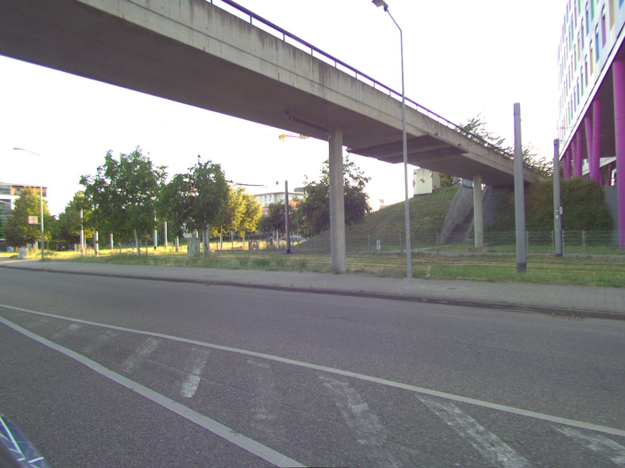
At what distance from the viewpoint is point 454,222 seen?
39.7m

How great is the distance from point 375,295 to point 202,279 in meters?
7.55

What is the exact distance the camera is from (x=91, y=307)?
882cm

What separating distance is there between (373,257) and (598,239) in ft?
54.4

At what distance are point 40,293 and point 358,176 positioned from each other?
2514cm

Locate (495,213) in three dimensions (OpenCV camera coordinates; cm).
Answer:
(1686, -181, 3574)

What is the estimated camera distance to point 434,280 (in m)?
12.0

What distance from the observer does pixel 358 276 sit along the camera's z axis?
14043 millimetres

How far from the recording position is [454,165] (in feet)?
85.1

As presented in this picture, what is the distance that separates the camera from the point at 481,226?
1188 inches

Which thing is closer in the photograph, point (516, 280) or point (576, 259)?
point (516, 280)

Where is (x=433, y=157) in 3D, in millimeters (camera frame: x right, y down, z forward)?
(7189, -4420, 23038)

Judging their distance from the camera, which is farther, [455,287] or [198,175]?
[198,175]

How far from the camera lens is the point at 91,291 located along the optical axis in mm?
11759

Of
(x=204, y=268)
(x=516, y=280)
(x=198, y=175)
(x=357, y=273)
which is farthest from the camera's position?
(x=198, y=175)

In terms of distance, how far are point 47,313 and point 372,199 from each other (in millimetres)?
26219

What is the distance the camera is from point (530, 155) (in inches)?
2341

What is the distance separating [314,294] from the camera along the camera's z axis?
1096 centimetres

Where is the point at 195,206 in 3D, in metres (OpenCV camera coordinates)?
(-6.47, -1.50, 21.56)

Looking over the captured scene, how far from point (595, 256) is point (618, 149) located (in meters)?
9.45

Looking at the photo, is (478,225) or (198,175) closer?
(198,175)

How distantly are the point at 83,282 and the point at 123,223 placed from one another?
14172 millimetres

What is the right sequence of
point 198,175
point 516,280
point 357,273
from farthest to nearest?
point 198,175, point 357,273, point 516,280
